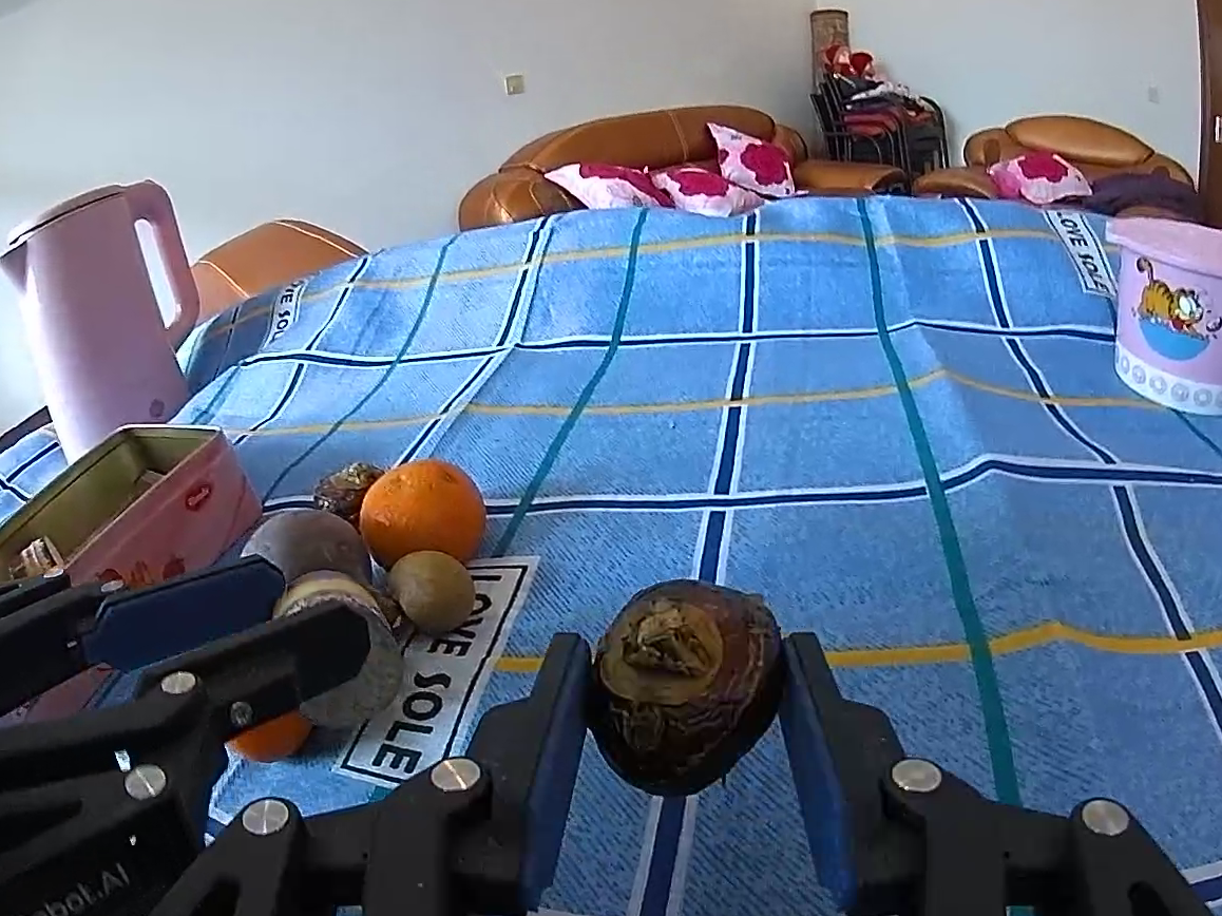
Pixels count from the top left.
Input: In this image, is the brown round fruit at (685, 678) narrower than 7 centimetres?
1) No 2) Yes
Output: 2
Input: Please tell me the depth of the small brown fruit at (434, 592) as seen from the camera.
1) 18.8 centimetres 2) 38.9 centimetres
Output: 1
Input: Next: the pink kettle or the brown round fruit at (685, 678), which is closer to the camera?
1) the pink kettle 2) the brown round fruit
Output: 2
